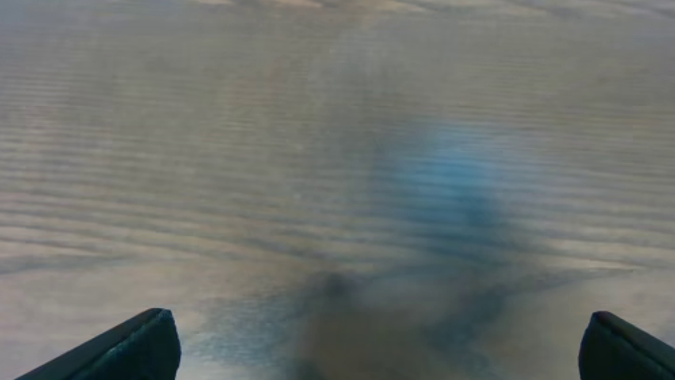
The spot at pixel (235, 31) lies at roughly 29.2 cm from the camera.
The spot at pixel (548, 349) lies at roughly 19.5 cm from the camera.
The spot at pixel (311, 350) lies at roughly 20.1 cm from the camera.
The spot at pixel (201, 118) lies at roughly 26.1 cm from the camera.
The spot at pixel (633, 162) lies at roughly 23.6 cm from the camera.
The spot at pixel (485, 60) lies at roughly 27.3 cm from the camera.
